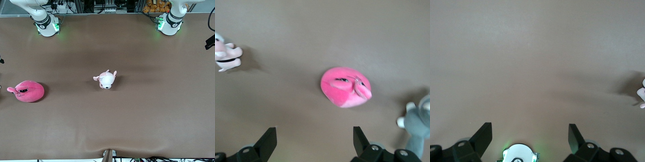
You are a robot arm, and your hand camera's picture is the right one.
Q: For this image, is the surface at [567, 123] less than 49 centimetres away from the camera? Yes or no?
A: no
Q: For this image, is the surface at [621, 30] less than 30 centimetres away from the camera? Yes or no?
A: no
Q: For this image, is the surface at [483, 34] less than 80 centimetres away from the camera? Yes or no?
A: yes
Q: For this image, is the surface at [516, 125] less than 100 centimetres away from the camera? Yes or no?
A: yes
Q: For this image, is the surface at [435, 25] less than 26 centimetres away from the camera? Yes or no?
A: no
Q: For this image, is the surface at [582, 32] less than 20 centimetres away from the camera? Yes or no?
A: no
